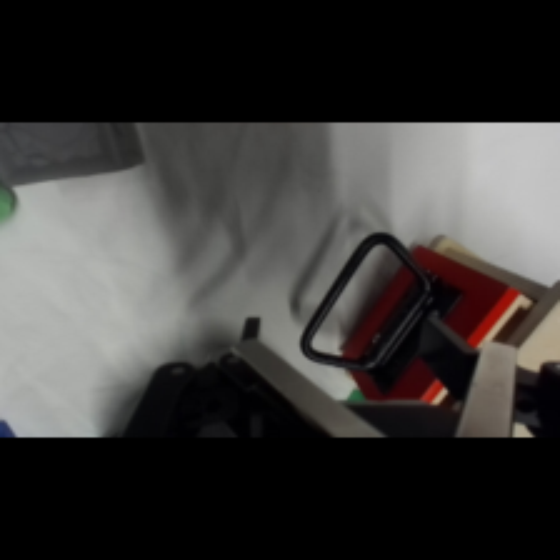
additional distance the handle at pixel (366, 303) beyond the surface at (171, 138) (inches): 2.9
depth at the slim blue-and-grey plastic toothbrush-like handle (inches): slim blue-and-grey plastic toothbrush-like handle not visible
